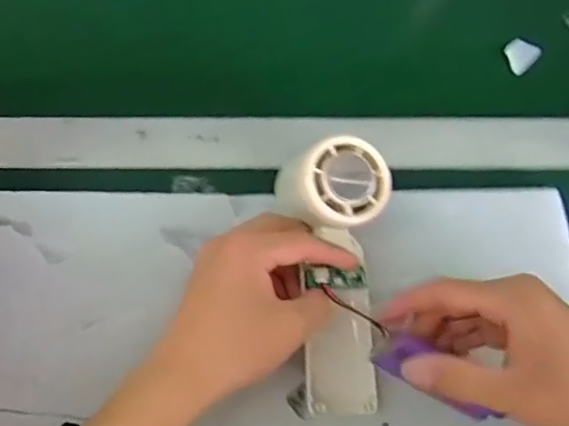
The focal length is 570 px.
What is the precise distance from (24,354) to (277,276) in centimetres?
16.9

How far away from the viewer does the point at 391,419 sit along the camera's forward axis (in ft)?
1.221

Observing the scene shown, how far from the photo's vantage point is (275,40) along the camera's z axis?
0.571 metres

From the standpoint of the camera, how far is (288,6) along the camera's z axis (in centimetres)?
55.2

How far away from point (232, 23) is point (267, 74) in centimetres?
6.7

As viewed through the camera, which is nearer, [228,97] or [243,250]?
[243,250]

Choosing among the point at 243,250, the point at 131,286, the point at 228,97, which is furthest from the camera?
the point at 228,97

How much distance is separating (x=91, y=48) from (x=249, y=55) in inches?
7.37

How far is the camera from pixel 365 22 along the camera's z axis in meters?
0.513

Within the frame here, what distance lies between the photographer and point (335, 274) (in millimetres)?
369

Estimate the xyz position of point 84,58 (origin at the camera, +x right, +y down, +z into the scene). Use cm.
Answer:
(-23.2, -18.0, 61.8)

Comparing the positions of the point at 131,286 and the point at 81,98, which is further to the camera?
the point at 81,98

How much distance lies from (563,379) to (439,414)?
83mm

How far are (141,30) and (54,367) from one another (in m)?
0.407

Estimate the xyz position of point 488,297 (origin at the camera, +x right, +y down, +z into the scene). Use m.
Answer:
(0.102, 0.043, 0.328)

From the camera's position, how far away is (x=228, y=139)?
41.7 cm

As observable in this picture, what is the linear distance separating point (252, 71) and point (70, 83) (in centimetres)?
21.7

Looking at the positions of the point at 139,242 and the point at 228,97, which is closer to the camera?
the point at 139,242

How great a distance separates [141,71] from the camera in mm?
624

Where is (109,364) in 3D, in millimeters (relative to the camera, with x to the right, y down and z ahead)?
(-112, 96, 351)

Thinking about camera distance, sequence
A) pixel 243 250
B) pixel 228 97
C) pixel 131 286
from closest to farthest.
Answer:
pixel 243 250
pixel 131 286
pixel 228 97

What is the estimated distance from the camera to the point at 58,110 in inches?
24.65

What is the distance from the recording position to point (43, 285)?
35.2 cm
